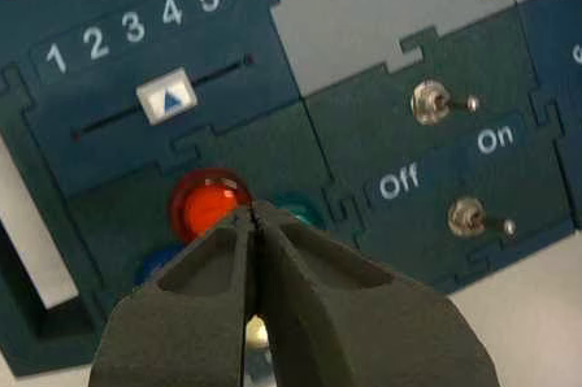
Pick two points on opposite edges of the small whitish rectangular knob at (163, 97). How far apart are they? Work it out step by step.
True size ≈ 2.0 cm
Edges: (143, 107), (191, 85)
Apparent size = √((191 - 143)² + (107 - 85)²) = 53 px
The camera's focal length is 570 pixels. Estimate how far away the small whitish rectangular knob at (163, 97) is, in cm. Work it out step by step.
Distance from the camera = focal length · true size / apparent size = 570 · 2.0 / 53 = 21.5 cm
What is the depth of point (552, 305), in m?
0.36
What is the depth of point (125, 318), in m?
0.08
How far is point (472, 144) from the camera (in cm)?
23.7
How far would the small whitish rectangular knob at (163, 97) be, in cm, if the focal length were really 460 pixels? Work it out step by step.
Distance from the camera = focal length · true size / apparent size = 460 · 2.0 / 53 = 17.4 cm
